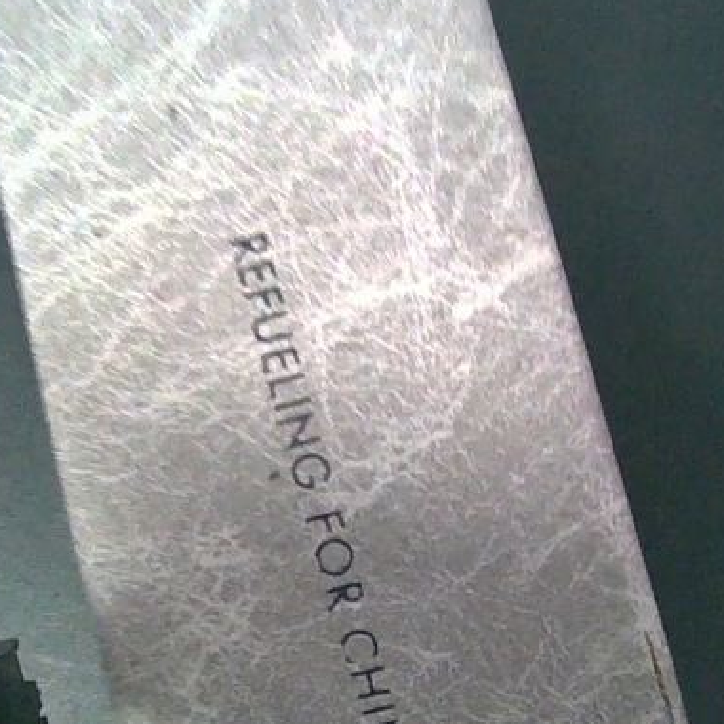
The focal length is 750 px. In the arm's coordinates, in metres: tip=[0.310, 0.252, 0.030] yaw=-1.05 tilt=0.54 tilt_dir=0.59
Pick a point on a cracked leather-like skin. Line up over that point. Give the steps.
Cracked leather-like skin: at (201, 122)
Where the gripper would land: (385, 679)
Error right in the picture ≈ -0.021 m
Error up in the picture ≈ 0.068 m
Picture right, in the arm's axes = (cos(yaw), sin(yaw)) = (cos(-1.05), sin(-1.05)) = (0.498, -0.867)
Picture up, in the arm's axes = (-sin(yaw), cos(yaw)) = (0.867, 0.498)
Move = error right × picture right + error up × picture up = -0.021 × (0.498, -0.867) + 0.068 × (0.867, 0.498) = (0.048, 0.052) m
New position = tip + move = (0.310, 0.252) + (0.048, 0.052) = (0.358, 0.304) m
Distance to move = √(0.048² + 0.052²) = 0.071 m
Lined up already (within 0.02 m)? 0.071 ≥ 0.02, so no
